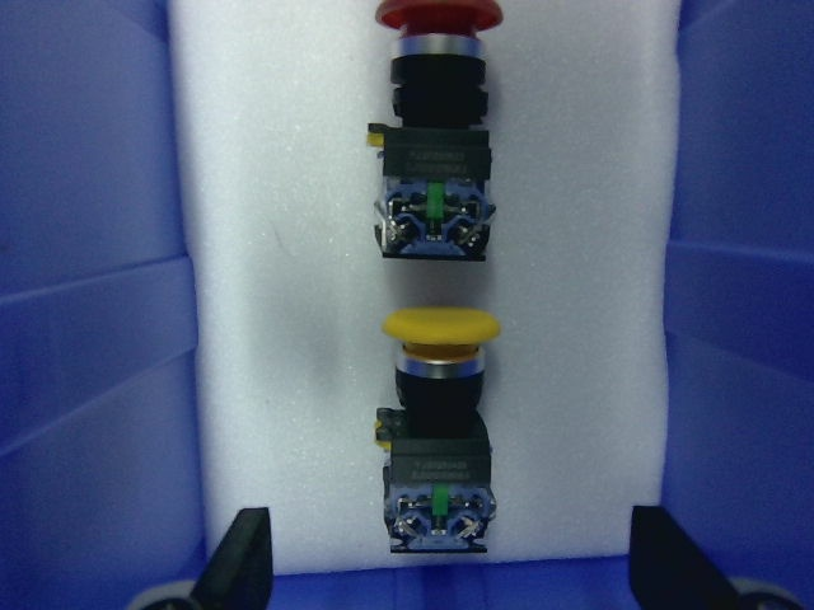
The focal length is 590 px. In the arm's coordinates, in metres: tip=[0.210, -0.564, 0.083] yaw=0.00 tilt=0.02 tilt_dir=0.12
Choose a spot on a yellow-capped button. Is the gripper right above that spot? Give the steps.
Yellow-capped button: pixel (416, 324)
Where the gripper would land: (448, 476)
Gap right in the picture ≈ -0.009 m
Gap up in the picture ≈ 0.048 m
Picture right, in the arm's axes = (cos(yaw), sin(yaw)) = (cos(0.00), sin(0.00)) = (1.000, 0.000)
Picture up, in the arm's axes = (-sin(yaw), cos(yaw)) = (0.000, 1.000)
Move = gap right × picture right + gap up × picture up = -0.009 × (1.000, 0.000) + 0.048 × (0.000, 1.000) = (-0.009, 0.048) m
Target = tip + move = (0.210, -0.564) + (-0.009, 0.048) = (0.201, -0.516) m
Distance to move = √((-0.009)² + 0.048²) = 0.049 m
Lined up (within 0.02 m)? 0.049 ≥ 0.02, so no
